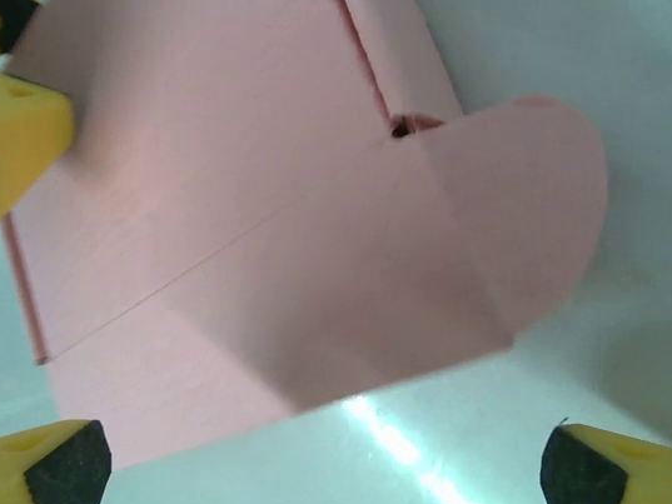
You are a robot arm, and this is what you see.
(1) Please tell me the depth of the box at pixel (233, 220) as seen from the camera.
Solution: About 4.2 in from the camera.
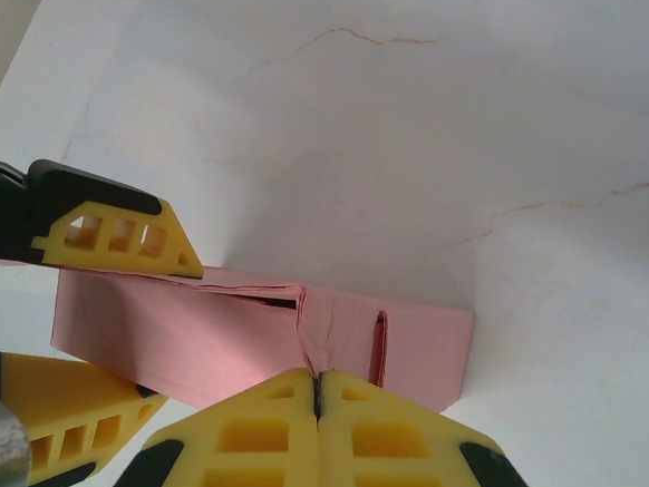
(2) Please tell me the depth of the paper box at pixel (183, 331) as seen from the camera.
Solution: About 5.4 in from the camera.
